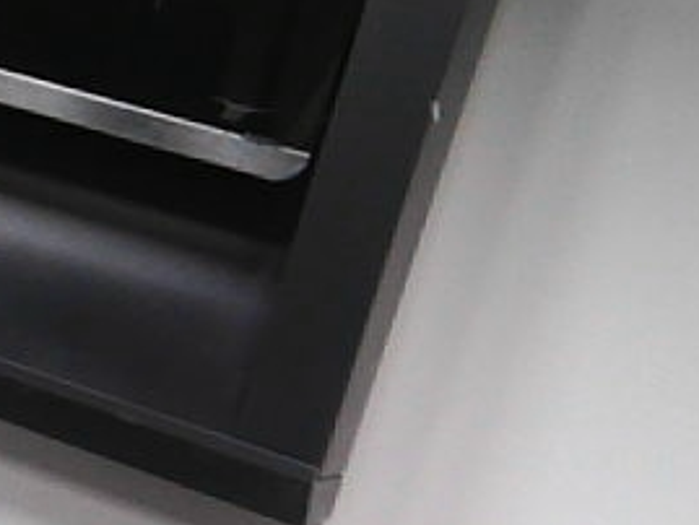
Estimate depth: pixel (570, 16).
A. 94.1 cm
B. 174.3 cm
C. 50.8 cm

C

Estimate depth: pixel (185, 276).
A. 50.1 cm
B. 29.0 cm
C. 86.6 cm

A

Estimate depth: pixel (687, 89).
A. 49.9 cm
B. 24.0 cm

A

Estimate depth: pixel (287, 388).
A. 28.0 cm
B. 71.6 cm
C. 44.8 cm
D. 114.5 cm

C

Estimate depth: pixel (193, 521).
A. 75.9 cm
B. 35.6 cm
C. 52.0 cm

C

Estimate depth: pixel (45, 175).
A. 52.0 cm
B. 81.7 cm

A

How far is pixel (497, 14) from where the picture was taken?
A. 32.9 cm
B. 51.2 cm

B

